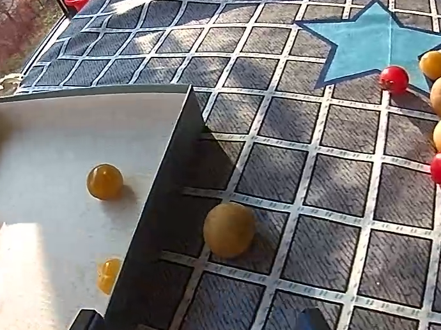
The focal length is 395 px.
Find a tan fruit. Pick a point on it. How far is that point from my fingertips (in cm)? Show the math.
Where the fingertips would meet: at (201, 327), depth: about 12.9 cm
Tan fruit: at (229, 228), depth: about 18.8 cm
Forward = object depth - fingertip depth = 18.8 - 12.9 = 5.9 cm
Right of the fingertips: about 1.4 cm
Down from the fingertips: about -3.2 cm
Distance = sqrt(forward^2 + right^2 + down^2) = sqrt(5.9^2 + 1.4^2 + (-3.2)^2) = 6.9 cm
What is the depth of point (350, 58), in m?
0.255
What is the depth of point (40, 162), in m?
0.278
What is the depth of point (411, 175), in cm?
19.6
